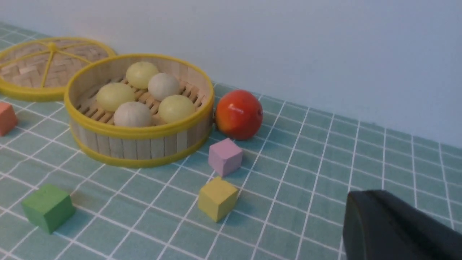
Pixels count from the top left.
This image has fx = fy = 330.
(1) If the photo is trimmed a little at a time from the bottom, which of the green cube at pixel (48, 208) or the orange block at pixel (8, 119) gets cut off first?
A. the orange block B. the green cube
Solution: B.
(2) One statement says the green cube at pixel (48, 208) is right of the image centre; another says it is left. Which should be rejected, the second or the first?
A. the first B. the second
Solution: A.
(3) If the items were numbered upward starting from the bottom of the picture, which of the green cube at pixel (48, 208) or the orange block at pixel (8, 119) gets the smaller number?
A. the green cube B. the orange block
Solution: A.
